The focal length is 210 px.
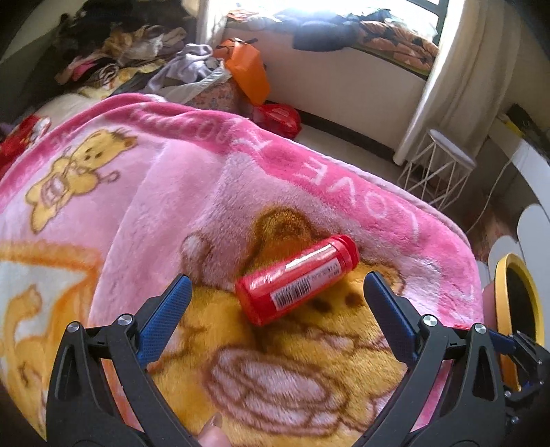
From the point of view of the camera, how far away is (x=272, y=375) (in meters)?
0.11

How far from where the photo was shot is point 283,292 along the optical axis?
125 mm

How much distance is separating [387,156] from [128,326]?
1559mm

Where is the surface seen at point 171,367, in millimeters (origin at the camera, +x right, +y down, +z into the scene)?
(-66, 95, 98)

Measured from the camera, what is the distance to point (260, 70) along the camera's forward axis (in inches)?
41.97

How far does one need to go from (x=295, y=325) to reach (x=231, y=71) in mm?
1247

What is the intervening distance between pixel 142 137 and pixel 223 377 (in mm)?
308

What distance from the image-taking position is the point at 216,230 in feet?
0.52

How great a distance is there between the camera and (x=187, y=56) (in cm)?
83.1

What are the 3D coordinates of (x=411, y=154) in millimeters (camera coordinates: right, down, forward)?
(767, -362, 976)

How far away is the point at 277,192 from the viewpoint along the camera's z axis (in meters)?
0.19

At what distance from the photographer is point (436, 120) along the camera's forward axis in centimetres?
85.6

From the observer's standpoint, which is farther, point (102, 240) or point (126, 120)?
point (126, 120)

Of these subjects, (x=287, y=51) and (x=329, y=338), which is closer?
(x=329, y=338)

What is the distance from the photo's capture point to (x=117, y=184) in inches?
7.43

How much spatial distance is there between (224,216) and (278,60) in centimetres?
143.8

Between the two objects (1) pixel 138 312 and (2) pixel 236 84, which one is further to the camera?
(2) pixel 236 84

